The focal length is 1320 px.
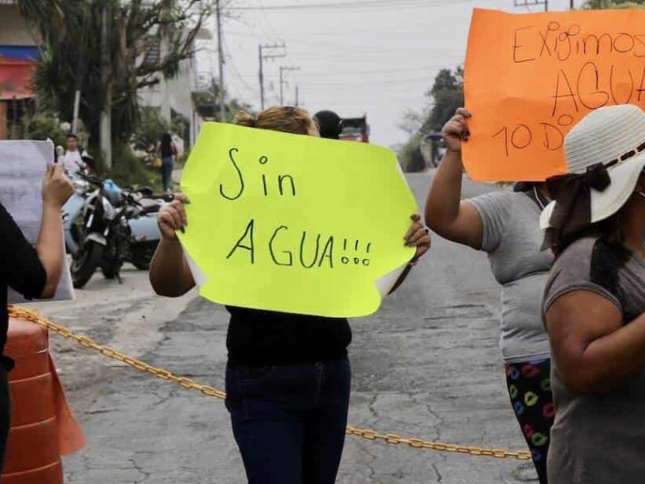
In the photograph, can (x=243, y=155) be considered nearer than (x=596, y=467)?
No

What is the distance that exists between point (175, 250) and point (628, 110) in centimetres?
150

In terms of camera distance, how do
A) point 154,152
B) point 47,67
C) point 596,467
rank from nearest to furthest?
point 596,467
point 47,67
point 154,152

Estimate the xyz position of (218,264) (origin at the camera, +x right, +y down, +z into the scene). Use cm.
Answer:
(-31, 7, 398)

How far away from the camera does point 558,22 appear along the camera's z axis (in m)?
4.59

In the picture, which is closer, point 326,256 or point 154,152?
point 326,256

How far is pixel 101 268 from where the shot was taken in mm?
16198

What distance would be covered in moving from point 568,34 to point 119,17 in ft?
106

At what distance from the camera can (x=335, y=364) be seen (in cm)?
411

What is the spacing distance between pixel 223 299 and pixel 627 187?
1310mm

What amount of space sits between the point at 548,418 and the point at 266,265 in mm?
1129

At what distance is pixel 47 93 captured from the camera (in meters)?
35.7

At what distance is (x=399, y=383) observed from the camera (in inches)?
361

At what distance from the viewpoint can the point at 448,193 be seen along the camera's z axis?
168 inches

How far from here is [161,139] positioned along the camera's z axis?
37802mm

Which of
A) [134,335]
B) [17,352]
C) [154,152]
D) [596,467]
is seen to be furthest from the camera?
[154,152]

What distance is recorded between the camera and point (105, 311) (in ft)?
44.0

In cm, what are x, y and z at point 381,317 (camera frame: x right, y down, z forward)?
(56, 72, 1263)

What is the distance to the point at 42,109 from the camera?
117 feet

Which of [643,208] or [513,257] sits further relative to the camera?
[513,257]

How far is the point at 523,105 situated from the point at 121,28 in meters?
32.5

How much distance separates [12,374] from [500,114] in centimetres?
199

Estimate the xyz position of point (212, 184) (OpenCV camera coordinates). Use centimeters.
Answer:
(-34, -18, 404)
